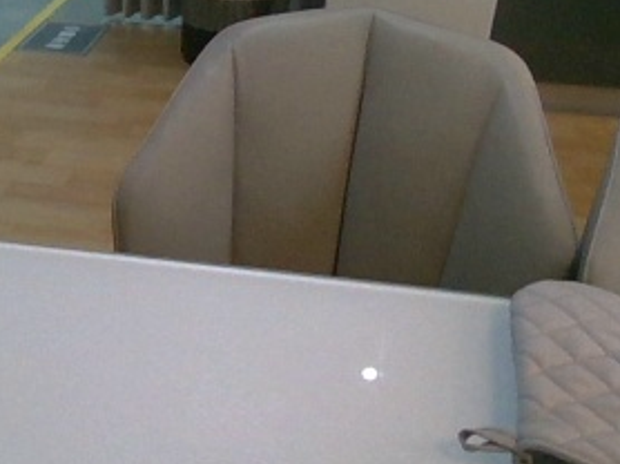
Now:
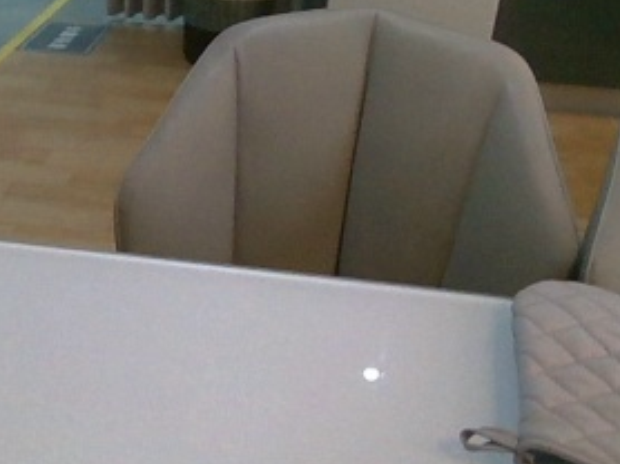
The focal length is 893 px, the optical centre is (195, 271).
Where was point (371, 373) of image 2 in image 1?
[369, 373]
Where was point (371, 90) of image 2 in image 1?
[369, 90]
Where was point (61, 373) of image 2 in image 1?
[59, 374]
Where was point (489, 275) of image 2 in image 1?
[487, 275]
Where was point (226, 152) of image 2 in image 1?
[224, 152]
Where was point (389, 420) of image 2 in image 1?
[387, 420]
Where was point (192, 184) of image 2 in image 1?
[190, 184]
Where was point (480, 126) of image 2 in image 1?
[478, 125]
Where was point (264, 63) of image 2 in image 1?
[262, 63]
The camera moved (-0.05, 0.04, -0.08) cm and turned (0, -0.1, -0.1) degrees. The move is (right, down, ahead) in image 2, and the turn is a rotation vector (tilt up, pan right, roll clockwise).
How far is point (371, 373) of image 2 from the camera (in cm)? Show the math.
In image 1: (369, 373)
Lens distortion: small
Corrected for the turn = (369, 373) rotated by (0, 0.1, 0.1) degrees = (370, 373)
Shift in x = 370 - 371 = -1 px, too small to triangulate
Depth by eye ≈ 68.5 cm
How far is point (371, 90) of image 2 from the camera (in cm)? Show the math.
In image 1: (369, 90)
Lens distortion: small
Corrected for the turn = (369, 90) rotated by (0, 0.1, 0.1) degrees = (371, 90)
Shift in x = 371 - 371 = 0 px, too small to triangulate
Depth by eye ≈ 88.1 cm
